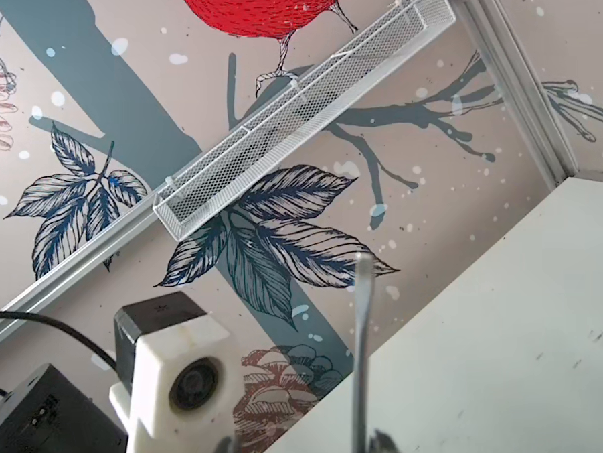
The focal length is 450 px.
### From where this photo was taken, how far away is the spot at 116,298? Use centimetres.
66.3

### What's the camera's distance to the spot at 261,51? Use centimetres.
63.3

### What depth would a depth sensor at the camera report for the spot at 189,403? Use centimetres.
16.3

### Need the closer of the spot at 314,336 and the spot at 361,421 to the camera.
spot at 361,421

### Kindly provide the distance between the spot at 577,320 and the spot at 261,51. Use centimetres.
51.0

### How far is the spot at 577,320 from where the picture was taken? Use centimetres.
51.1

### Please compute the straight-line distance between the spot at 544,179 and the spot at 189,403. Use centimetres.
78.2

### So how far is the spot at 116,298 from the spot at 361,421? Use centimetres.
61.6

